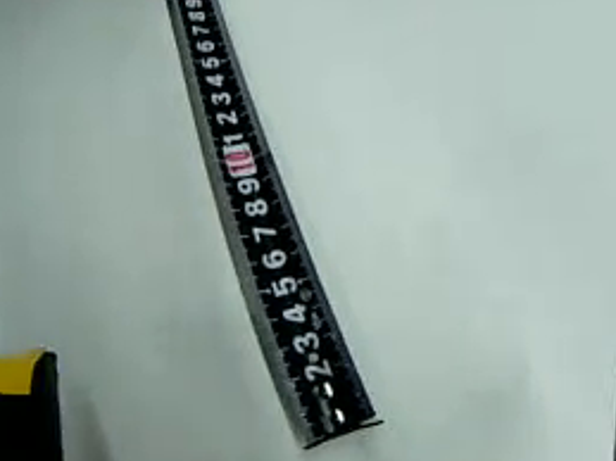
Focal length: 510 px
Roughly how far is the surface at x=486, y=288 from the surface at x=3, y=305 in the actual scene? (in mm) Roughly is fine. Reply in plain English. Straight-line distance, the surface at x=486, y=288 to the surface at x=3, y=305: 186 mm.
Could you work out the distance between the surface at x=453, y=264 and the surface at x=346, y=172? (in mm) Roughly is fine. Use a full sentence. As the crow flies, the surface at x=453, y=264 to the surface at x=346, y=172 is 53 mm.
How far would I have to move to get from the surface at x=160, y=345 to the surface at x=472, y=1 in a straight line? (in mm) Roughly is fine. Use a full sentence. A straight line from the surface at x=160, y=345 to the surface at x=472, y=1 would be 204 mm long.
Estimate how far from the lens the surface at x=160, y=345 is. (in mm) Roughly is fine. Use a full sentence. The range from the camera to the surface at x=160, y=345 is 171 mm.
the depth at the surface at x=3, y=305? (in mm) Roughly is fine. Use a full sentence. The distance between the lens and the surface at x=3, y=305 is 178 mm.
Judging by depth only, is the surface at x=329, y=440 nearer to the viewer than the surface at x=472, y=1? Yes
